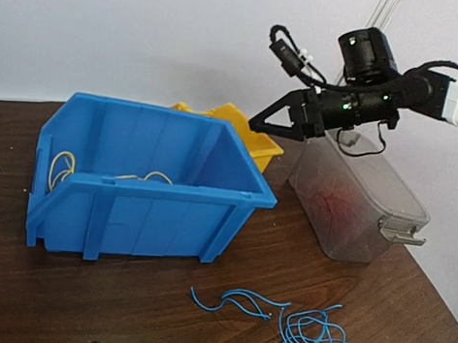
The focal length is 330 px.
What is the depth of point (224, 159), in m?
0.408
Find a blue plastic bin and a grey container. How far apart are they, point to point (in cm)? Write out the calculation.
Blue plastic bin: at (94, 214), depth ~ 28.2 cm
Grey container: at (360, 205), depth ~ 40.2 cm
Difference in the image plane ~ 32.0 cm
Depth difference = 40.2 - 28.2 = 12.0 cm
Distance = sqrt(difference in the image plane**2 + depth difference**2) = sqrt(32.0**2 + 12.0**2) = 34.2 cm
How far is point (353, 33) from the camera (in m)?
0.364
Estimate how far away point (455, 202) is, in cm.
53.0
